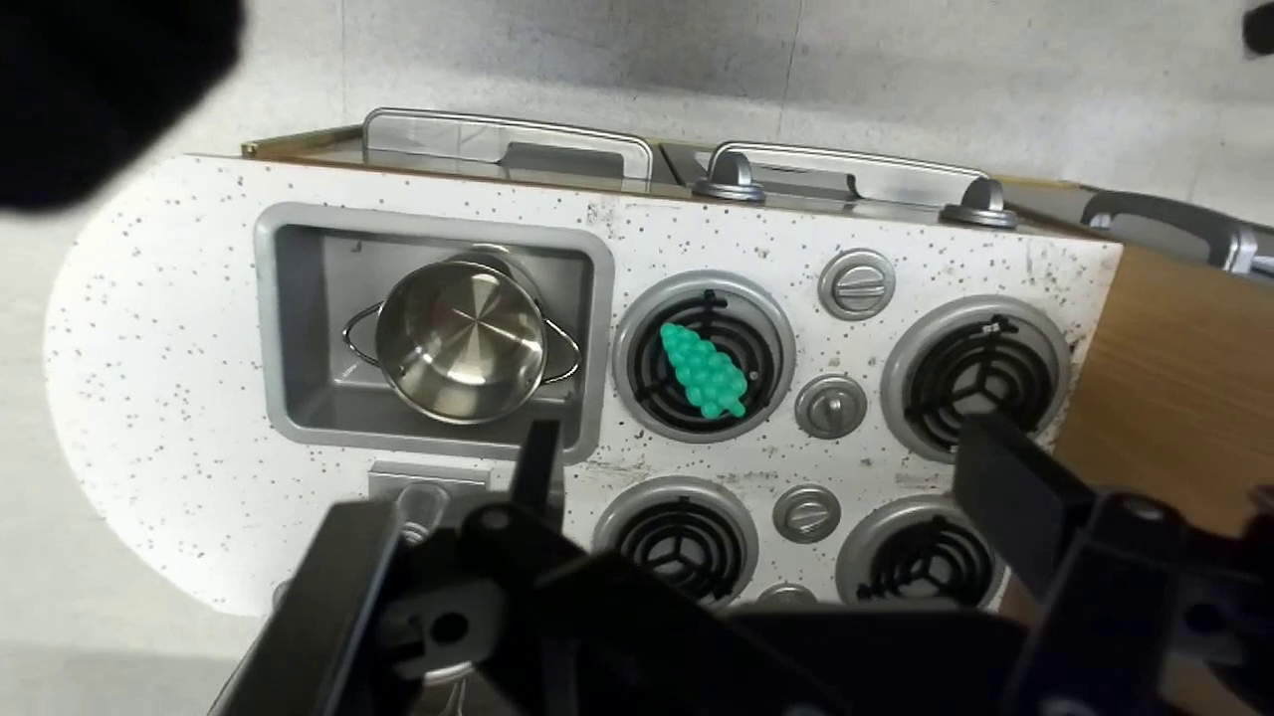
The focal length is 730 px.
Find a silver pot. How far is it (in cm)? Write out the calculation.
Location: (462, 342)
Edges: (408, 275), (512, 410)
Size in pixels = √((512 - 408)² + (410 - 275)²) = 170 px
Actual size ≈ 12.9 cm
Depth = focal length × actual size / size in pixels = 730 × 12.9 / 170 = 55.4 cm
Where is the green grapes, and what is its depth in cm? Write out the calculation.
Location: (703, 373)
Edges: (678, 383), (728, 355)
Size in pixels = √((728 - 678)² + (383 - 355)²) = 57 px
Actual size ≈ 4.1 cm
Depth = focal length × actual size / size in pixels = 730 × 4.1 / 57 = 52.5 cm
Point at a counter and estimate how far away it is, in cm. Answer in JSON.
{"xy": [159, 349], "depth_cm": 54.1}
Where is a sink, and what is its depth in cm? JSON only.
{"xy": [270, 327], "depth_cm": 53.5}
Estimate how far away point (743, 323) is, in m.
0.518
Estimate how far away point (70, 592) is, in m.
1.326
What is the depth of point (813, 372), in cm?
54.3
